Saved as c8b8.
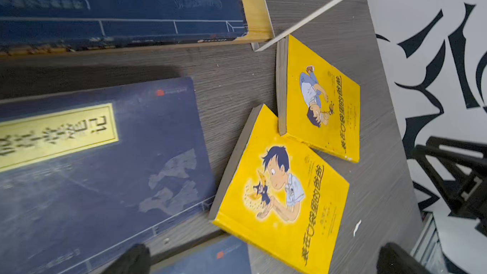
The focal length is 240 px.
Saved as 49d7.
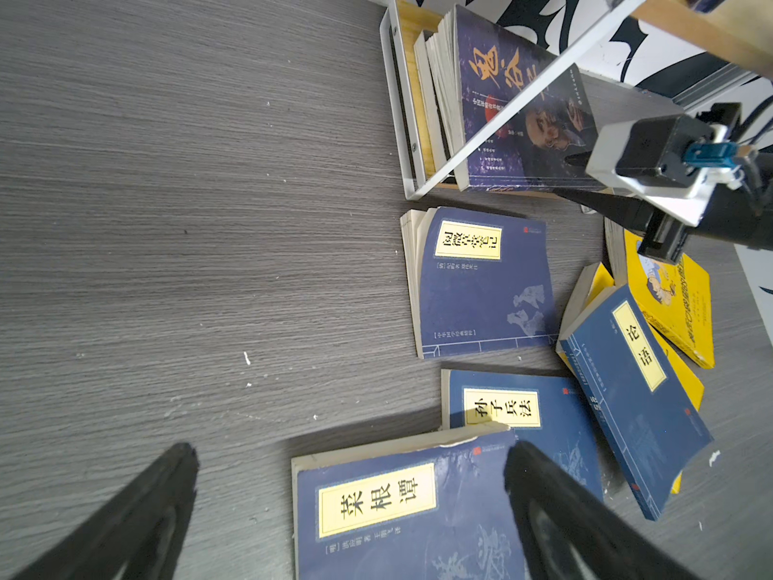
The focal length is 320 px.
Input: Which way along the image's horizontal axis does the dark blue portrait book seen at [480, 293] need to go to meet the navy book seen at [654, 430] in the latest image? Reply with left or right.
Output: Right
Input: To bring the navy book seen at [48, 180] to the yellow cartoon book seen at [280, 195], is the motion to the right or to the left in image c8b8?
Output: Right
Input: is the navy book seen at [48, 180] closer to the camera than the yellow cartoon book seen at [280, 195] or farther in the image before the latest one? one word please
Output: Closer
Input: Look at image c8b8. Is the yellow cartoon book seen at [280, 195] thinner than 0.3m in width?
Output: Yep
